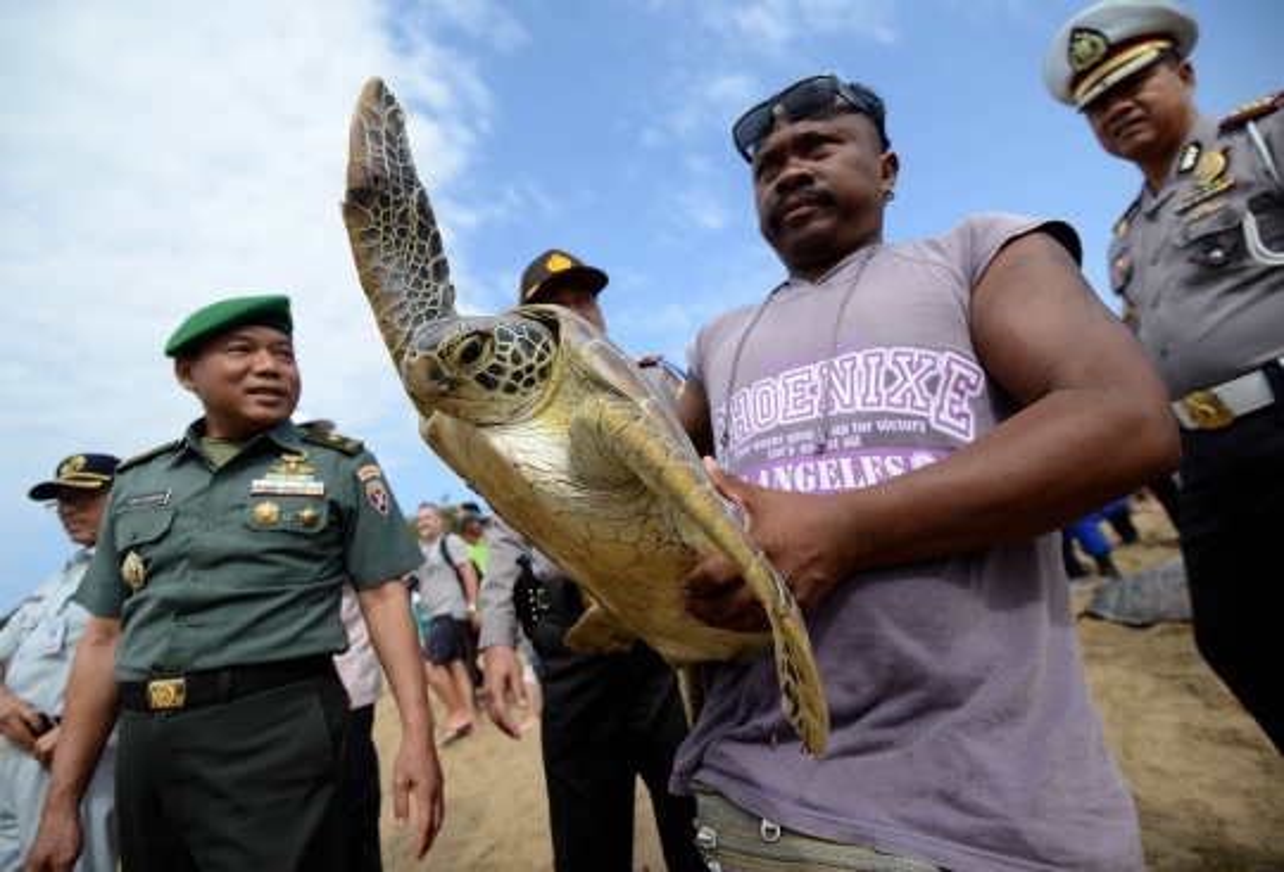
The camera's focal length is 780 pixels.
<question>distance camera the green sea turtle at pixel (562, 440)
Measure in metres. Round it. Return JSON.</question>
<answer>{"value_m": 0.73}</answer>
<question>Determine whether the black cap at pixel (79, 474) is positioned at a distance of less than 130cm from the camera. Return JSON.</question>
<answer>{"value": false}</answer>
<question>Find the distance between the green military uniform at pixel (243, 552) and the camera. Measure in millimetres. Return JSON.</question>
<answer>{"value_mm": 1135}</answer>
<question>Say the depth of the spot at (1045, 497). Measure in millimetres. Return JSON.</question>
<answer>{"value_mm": 590}</answer>
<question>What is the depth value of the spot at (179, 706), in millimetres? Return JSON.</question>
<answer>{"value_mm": 1055}</answer>
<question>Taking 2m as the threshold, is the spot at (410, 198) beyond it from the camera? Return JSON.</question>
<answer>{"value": false}</answer>
